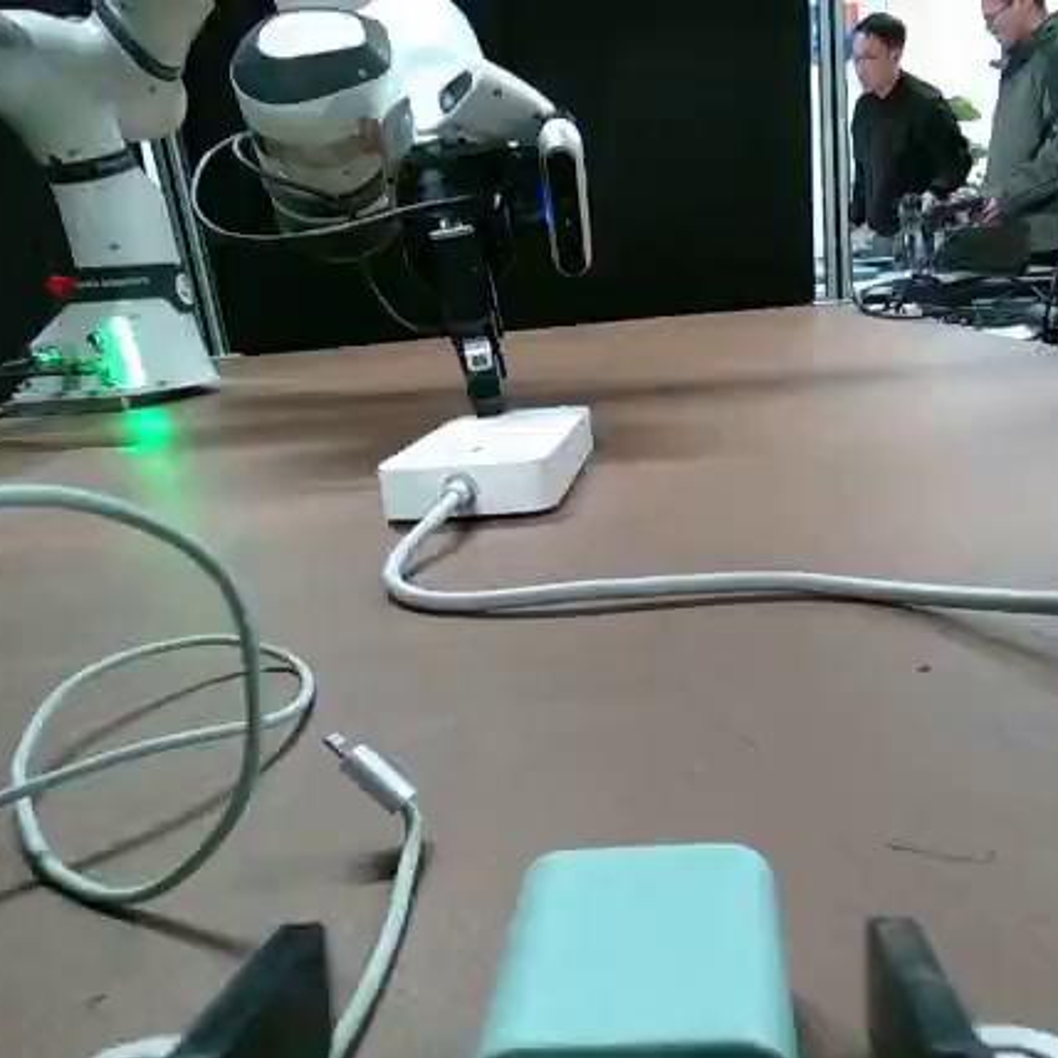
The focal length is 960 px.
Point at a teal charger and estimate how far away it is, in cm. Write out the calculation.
Location: (634, 972)
Edges: (488, 1014), (794, 1014)
Size in the image = 794 - 488 = 306 px
Physical size ~ 4.0 cm
Distance from the camera = focal length * physical size / size in the image = 960 * 4.0 / 306 = 12.5 cm
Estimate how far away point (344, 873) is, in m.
0.20
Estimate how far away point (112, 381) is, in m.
1.06
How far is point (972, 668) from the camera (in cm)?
26.8
